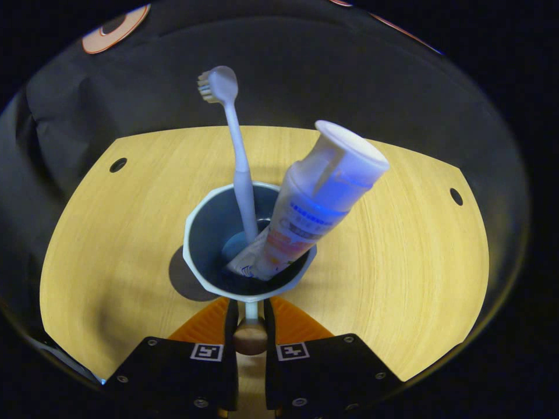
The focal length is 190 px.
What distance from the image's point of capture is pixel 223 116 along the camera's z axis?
0.38 meters

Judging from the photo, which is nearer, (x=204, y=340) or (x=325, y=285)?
(x=204, y=340)

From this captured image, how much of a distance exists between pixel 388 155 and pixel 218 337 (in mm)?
490

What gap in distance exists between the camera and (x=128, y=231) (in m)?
0.26

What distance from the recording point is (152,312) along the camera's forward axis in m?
0.19

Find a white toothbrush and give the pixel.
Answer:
[243,186]

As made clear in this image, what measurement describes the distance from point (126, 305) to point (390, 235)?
45.7 cm

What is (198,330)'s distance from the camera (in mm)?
74

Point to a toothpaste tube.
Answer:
(318,201)

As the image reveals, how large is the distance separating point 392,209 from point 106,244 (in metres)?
0.54

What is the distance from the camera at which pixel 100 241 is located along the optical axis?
238 millimetres

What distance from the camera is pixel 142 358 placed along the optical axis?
0.04 meters

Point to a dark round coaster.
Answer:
[181,276]

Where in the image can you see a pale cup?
(204, 233)

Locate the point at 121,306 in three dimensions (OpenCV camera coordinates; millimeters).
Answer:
(-240, 171, 185)

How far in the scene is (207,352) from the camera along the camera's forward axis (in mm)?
54

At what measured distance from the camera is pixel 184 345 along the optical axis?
0.186ft

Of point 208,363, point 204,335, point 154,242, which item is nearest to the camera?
point 208,363

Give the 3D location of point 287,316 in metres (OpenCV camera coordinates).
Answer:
(0.008, 0.071, 0.098)

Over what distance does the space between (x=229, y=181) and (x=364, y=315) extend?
334 millimetres

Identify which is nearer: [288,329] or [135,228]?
[288,329]
